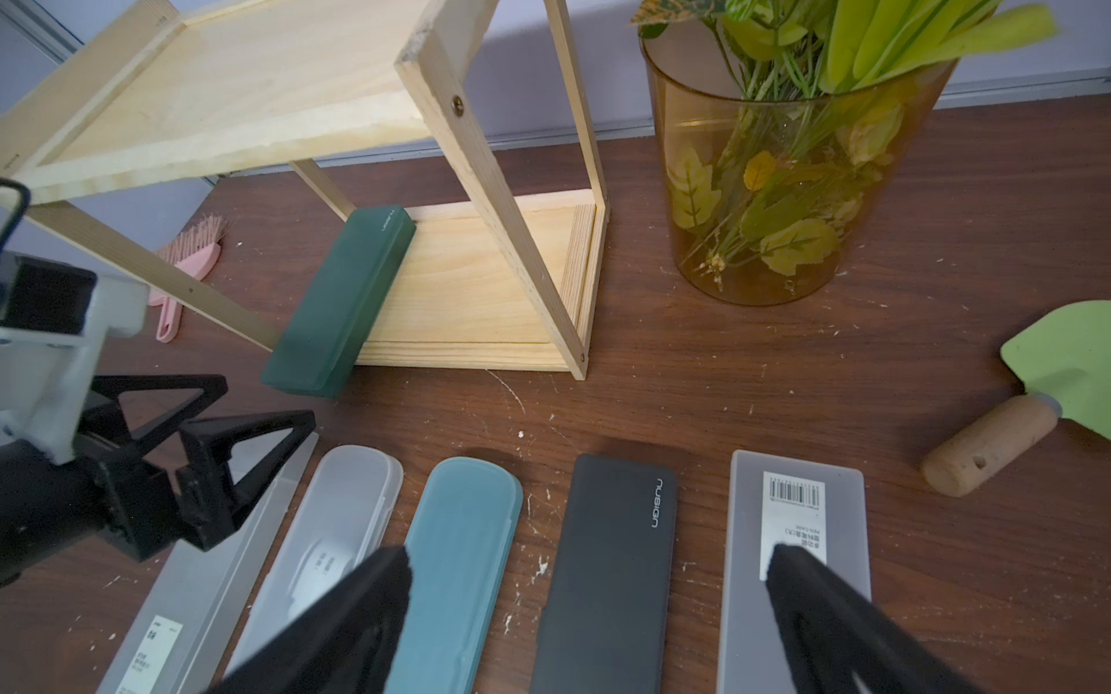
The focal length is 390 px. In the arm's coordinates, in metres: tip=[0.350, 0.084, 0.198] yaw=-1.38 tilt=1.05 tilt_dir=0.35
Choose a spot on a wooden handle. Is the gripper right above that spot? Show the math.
Wooden handle: pixel (1012, 427)
Where the gripper would land: (641, 595)
Error right in the picture ≈ 0.211 m
Error up in the picture ≈ 0.075 m
Picture right, in the arm's axes = (cos(yaw), sin(yaw)) = (cos(-1.38), sin(-1.38)) = (0.190, -0.982)
Picture up, in the arm's axes = (-sin(yaw), cos(yaw)) = (0.982, 0.190)
Move = error right × picture right + error up × picture up = 0.211 × (0.190, -0.982) + 0.075 × (0.982, 0.190) = (0.114, -0.193) m
Goal = tip + move = (0.350, 0.084) + (0.114, -0.193) = (0.464, -0.109) m
Distance to move = √(0.114² + (-0.193)²) = 0.224 m
Lined up (within 0.02 m)? 0.224 ≥ 0.02, so no
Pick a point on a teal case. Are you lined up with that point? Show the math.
Teal case: pixel (310, 365)
Where the gripper would land: (641, 595)
Error right in the picture ≈ -0.285 m
Error up in the picture ≈ 0.167 m
Picture right, in the arm's axes = (cos(yaw), sin(yaw)) = (cos(-1.38), sin(-1.38)) = (0.190, -0.982)
Picture up, in the arm's axes = (-sin(yaw), cos(yaw)) = (0.982, 0.190)
Move = error right × picture right + error up × picture up = -0.285 × (0.190, -0.982) + 0.167 × (0.982, 0.190) = (0.110, 0.312) m
Goal = tip + move = (0.350, 0.084) + (0.110, 0.312) = (0.460, 0.396) m
Distance to move = √(0.110² + 0.312²) = 0.331 m
Lined up (within 0.02 m)? 0.331 ≥ 0.02, so no
